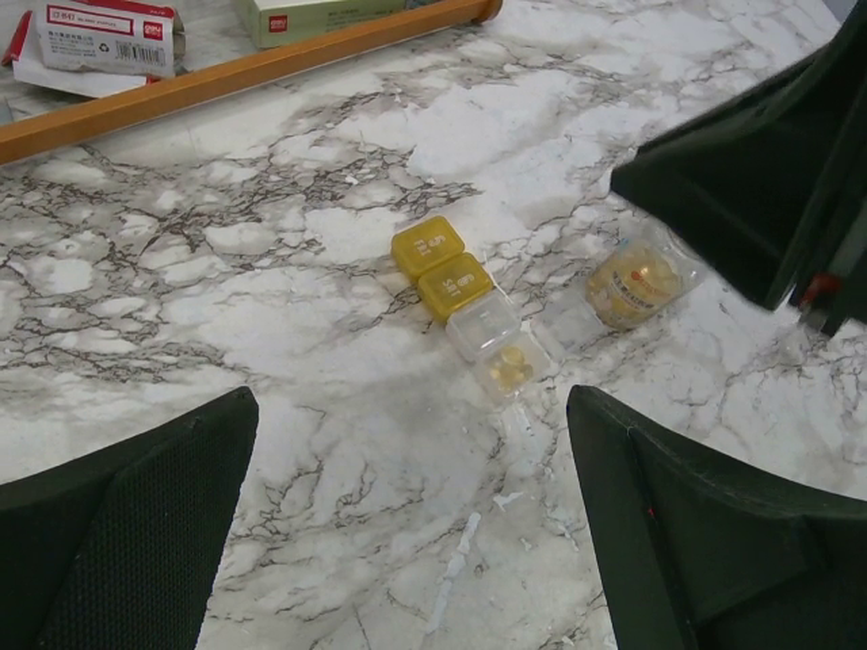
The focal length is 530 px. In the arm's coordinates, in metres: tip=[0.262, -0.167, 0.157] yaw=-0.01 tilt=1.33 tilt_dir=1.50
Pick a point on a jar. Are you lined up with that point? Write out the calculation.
Jar: at (652, 270)
Where the gripper would land if lowered vertically: (352, 485)
Error right in the picture ≈ 0.157 m
Error up in the picture ≈ 0.117 m
Picture right, in the arm's axes = (cos(yaw), sin(yaw)) = (cos(-0.01), sin(-0.01)) = (1.000, -0.010)
Picture up, in the arm's axes = (-sin(yaw), cos(yaw)) = (0.010, 1.000)
Move = error right × picture right + error up × picture up = 0.157 × (1.000, -0.010) + 0.117 × (0.010, 1.000) = (0.158, 0.115) m
New position = tip + move = (0.262, -0.167) + (0.158, 0.115) = (0.420, -0.052) m
Length of the move = √(0.158² + 0.115²) = 0.195 m
Lined up (within 0.02 m)? 0.195 ≥ 0.02, so no
